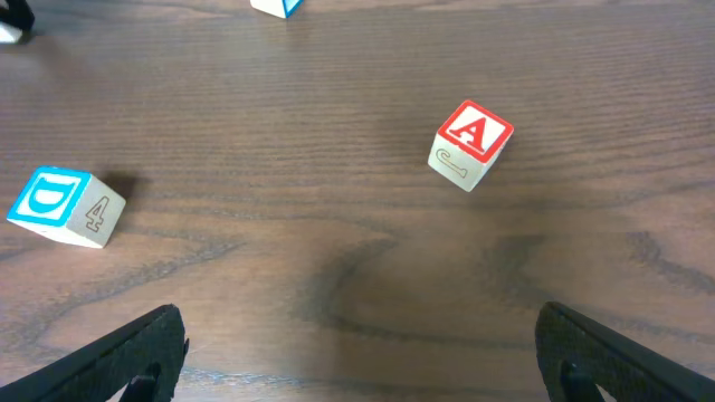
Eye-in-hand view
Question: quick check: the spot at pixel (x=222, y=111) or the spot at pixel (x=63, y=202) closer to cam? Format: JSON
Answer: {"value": "spot at pixel (x=63, y=202)"}

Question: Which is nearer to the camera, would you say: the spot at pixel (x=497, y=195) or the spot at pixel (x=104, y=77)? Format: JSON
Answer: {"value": "spot at pixel (x=497, y=195)"}

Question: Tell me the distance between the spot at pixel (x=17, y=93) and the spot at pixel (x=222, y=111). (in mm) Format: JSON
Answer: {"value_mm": 142}

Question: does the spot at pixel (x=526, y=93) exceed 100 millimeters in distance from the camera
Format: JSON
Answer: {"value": true}

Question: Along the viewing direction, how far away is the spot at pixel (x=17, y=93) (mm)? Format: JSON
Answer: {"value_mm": 239}

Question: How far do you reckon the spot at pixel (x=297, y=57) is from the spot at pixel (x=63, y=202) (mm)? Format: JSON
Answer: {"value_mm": 161}

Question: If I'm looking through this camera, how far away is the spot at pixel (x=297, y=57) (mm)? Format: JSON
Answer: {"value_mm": 248}

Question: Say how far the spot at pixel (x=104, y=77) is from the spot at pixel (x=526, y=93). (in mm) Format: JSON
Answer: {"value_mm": 281}

